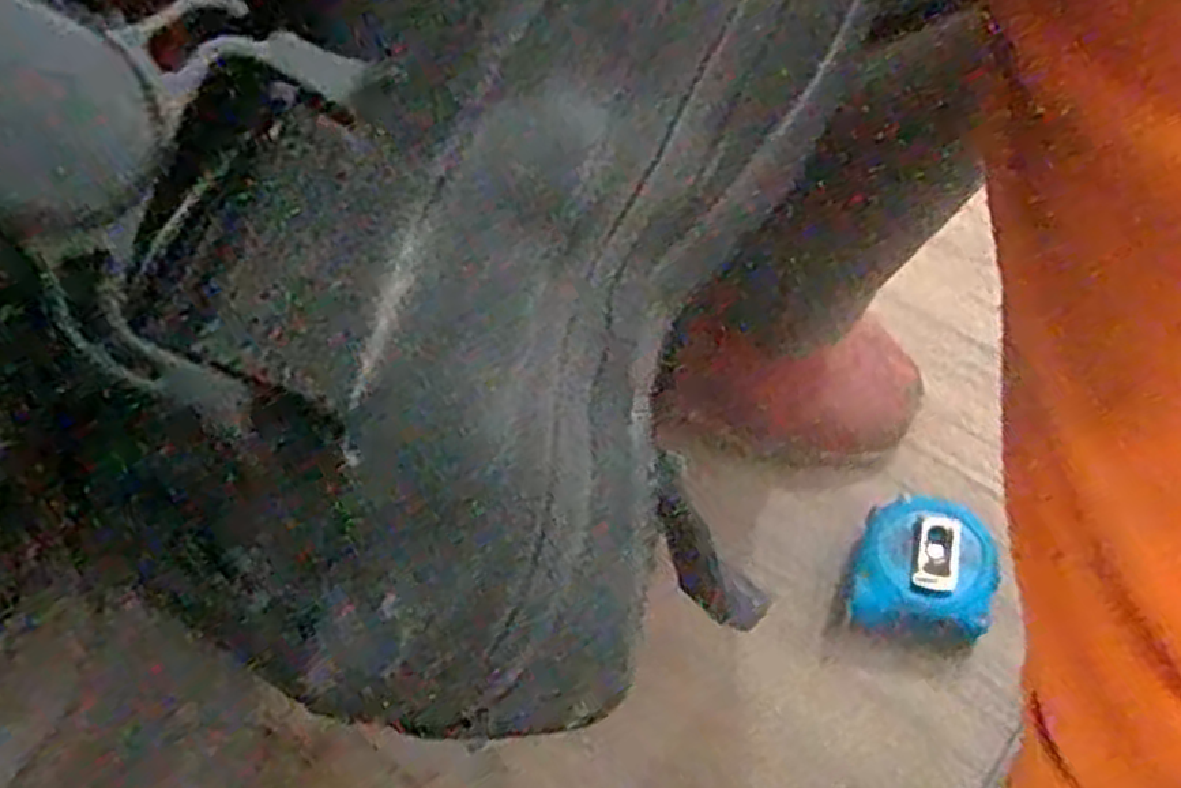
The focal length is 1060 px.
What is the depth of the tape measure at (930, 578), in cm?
45.7
